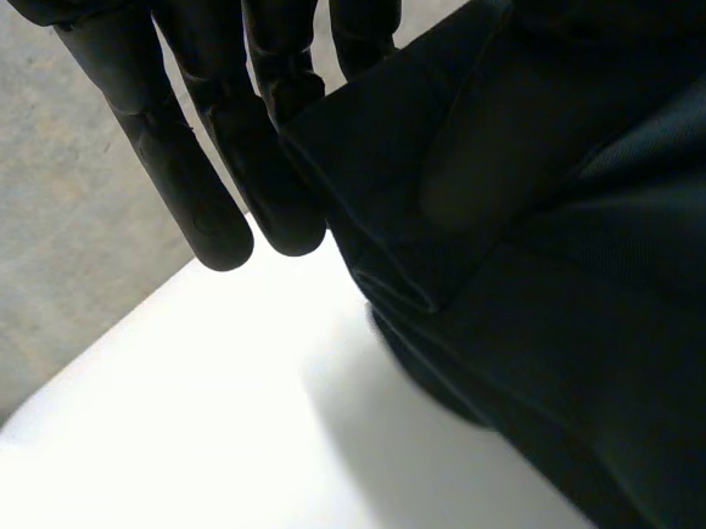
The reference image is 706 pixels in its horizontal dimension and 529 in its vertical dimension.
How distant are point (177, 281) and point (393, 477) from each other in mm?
420

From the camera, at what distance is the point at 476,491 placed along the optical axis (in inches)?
6.63

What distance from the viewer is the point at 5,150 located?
471 millimetres

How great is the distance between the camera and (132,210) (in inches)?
21.06

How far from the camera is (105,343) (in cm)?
53.3

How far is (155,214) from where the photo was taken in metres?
0.546

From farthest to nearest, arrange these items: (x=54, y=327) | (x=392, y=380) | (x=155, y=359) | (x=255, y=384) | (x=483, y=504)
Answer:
1. (x=54, y=327)
2. (x=155, y=359)
3. (x=255, y=384)
4. (x=392, y=380)
5. (x=483, y=504)

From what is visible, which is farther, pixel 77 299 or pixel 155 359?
pixel 77 299

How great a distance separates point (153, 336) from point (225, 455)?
0.233 metres

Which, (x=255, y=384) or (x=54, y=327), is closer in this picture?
(x=255, y=384)

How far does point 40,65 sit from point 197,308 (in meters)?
0.287

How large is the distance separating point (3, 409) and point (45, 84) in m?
0.371

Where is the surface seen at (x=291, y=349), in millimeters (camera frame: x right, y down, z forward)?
(-39, 54, 303)

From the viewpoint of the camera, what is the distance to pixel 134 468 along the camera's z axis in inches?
12.13

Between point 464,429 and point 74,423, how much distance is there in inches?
14.88

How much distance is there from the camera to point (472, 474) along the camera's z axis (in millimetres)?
173

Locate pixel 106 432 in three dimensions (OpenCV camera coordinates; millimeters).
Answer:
(-193, 132, 370)

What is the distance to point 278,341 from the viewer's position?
0.319 meters

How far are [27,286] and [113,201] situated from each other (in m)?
0.134

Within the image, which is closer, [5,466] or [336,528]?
[336,528]

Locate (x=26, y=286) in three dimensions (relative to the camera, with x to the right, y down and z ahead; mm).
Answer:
(-361, 24, 519)

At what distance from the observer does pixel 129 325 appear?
1.739 feet

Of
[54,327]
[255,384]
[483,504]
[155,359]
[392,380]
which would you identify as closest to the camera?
[483,504]
